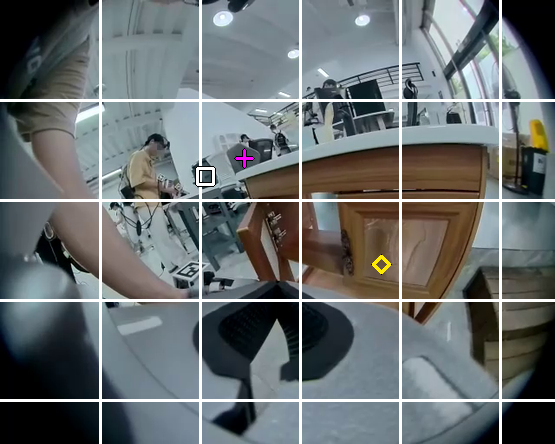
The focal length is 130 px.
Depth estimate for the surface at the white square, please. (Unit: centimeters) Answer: 206.5 cm from the camera.
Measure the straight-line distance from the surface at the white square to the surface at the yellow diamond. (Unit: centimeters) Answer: 248.9 cm
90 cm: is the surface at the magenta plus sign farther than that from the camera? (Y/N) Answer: Y
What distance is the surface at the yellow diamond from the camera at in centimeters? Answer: 24.3 cm or so.
